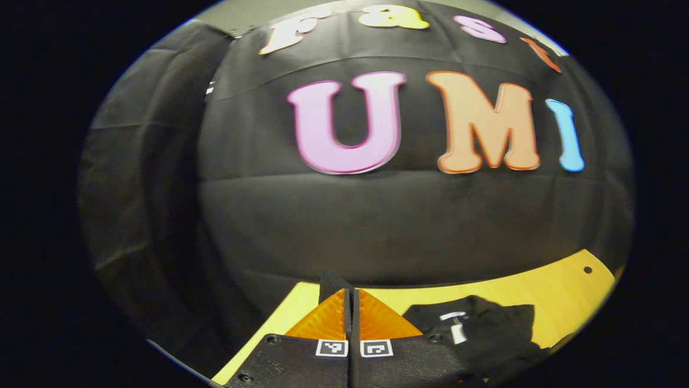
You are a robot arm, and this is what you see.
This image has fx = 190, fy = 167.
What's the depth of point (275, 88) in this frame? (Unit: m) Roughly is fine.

0.49 m.

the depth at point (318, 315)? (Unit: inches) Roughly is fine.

3 in.

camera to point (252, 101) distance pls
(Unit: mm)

515 mm.

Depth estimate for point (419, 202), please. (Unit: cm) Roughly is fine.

40 cm.

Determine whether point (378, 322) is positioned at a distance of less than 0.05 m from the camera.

No.

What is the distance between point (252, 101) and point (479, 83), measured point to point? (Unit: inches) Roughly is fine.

27 in.

